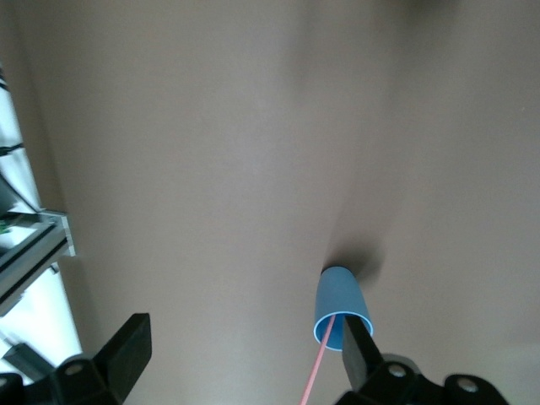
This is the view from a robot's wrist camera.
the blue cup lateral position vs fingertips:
10.3 centimeters right
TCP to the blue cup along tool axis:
25.5 centimeters
